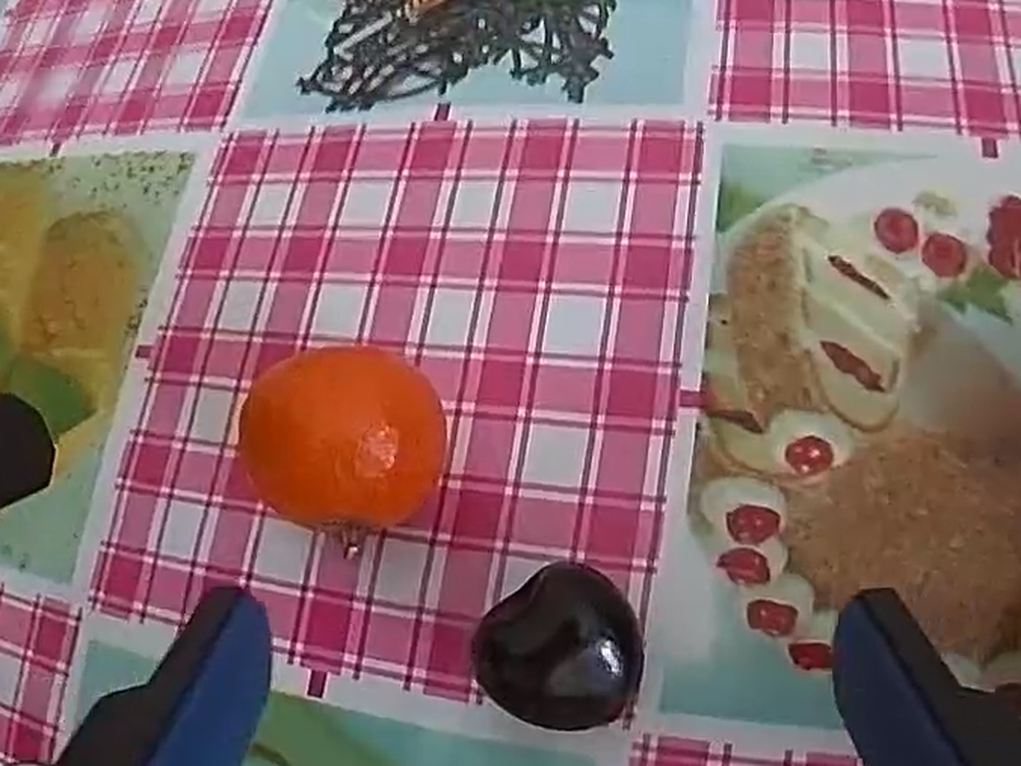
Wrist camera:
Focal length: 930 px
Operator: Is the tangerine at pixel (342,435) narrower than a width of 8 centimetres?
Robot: yes
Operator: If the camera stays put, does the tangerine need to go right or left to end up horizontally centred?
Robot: right
